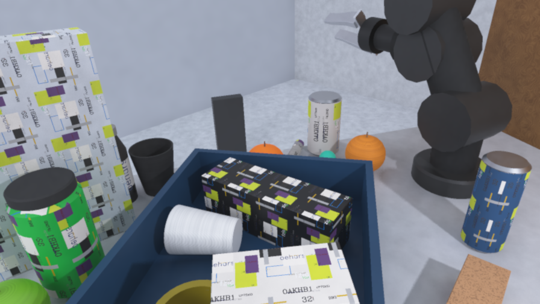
Input: How far is the can at x=323, y=122 from where the picture was taken (inches)?
Output: 27.5
Input: Work out how far the cup at x=201, y=232 is from the camera's viewpoint. I need it in inches.
Output: 18.1
Input: Which has the lower depth value, the battery at x=296, y=148 or pixel x=32, y=205?
Output: pixel x=32, y=205
